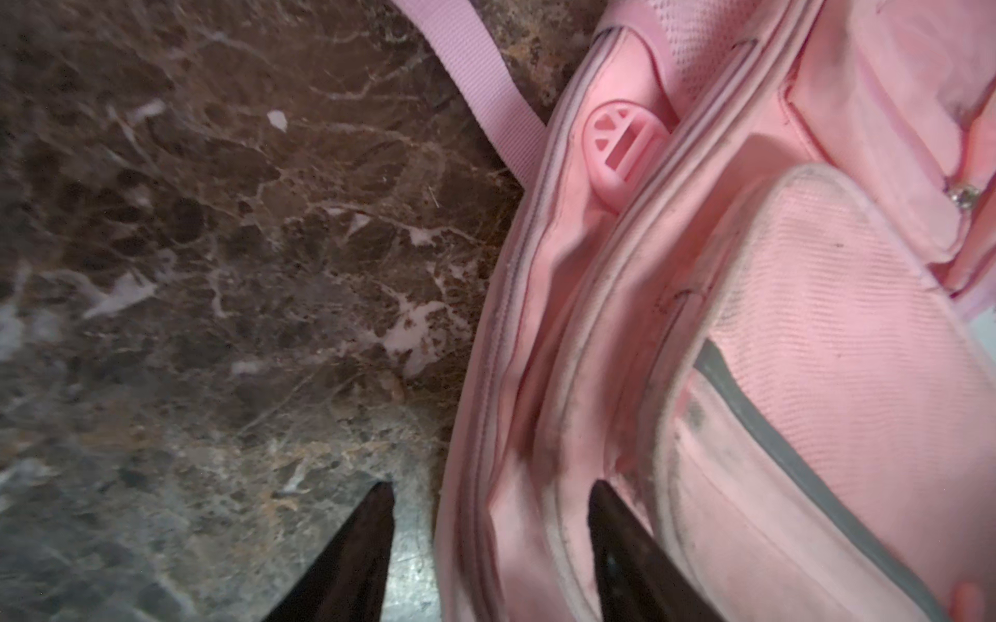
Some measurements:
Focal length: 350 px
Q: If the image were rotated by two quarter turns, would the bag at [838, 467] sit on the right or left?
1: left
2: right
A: 1
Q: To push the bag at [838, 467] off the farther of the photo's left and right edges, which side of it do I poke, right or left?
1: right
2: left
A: 1
